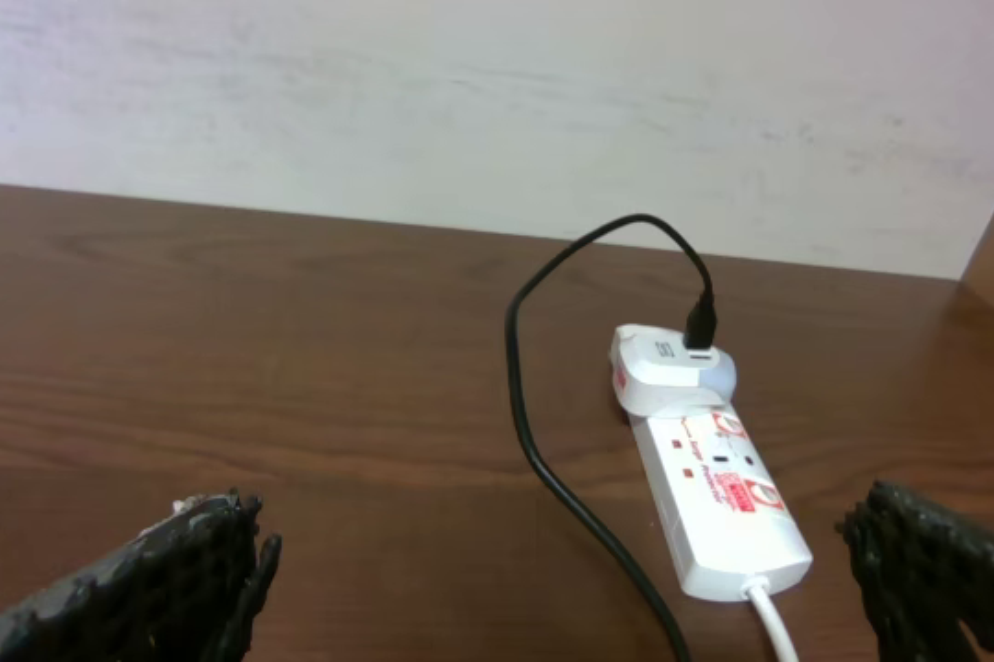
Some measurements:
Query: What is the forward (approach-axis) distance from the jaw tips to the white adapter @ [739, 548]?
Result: 5.3 in more.
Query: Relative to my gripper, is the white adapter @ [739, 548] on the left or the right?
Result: Pretty sure it's right.
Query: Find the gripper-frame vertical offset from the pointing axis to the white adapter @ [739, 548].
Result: It's 5.2 in down in the gripper's frame.
